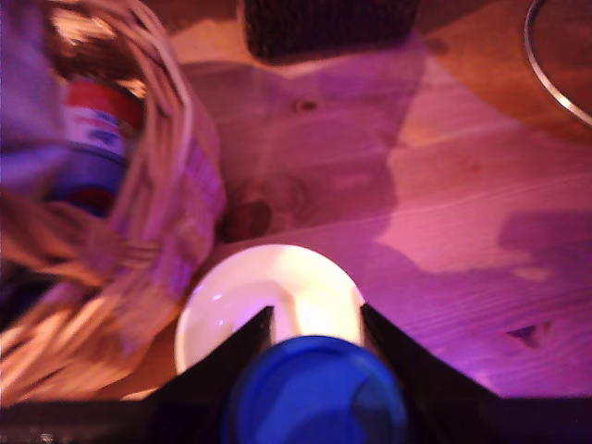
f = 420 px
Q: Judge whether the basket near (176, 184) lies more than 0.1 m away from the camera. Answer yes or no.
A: Yes.
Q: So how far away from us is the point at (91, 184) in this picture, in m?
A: 0.211 m.
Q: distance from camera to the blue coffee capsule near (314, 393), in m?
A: 0.080 m.
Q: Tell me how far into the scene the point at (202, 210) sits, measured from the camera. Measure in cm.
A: 19.7 cm.
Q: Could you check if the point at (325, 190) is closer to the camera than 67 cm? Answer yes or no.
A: Yes.
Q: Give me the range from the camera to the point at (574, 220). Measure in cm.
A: 29.2 cm.
